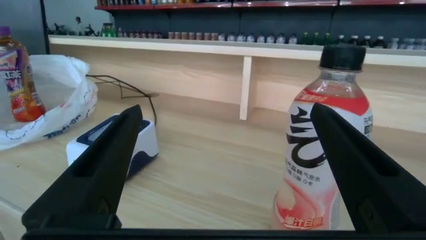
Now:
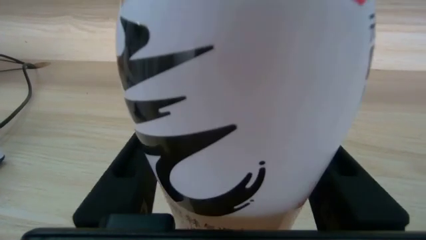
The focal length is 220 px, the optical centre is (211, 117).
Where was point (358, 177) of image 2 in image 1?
on the gripper
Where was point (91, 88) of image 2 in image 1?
[194, 116]
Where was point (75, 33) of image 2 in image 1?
[182, 76]
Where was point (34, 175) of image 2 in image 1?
[176, 166]
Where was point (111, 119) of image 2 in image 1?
[215, 140]
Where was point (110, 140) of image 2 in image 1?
[218, 153]
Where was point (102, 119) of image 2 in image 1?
[209, 139]
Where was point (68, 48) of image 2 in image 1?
[173, 85]
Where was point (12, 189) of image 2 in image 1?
[167, 171]
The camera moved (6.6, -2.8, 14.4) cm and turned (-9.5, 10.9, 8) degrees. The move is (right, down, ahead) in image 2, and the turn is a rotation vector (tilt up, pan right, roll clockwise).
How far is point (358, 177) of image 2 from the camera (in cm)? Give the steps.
Match in image 1: it moves with the camera, so can't triangulate
Depth by eye ≈ 7.9 cm
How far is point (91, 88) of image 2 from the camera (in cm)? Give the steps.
Match in image 1: (194, 116)
Lens distortion: small
Without the rotation = (194, 116) rotated by (9.5, -10.9, -8) degrees = (148, 84)
Parallax in x = 148 − 91 = 57 px
Pixels from centre = 148 − 211 = -63 px
Depth = (focal length × move right − pixels from centre × move ahead) / parallax = (220 × 6.6 − (-63) × 14.4) / 57 = (1452 − (-907.2)) / 57 = 2359.2 / 57 = 41.4 cm
